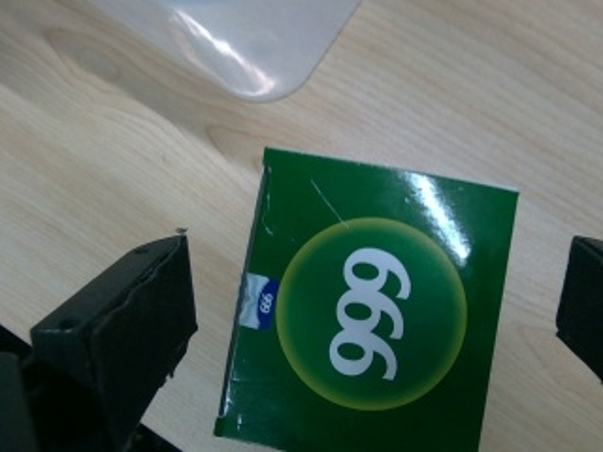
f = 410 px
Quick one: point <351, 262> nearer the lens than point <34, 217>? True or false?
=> true
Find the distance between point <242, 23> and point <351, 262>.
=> 15.2 cm
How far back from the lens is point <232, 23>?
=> 20.7 cm
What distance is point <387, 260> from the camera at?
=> 11.1 cm
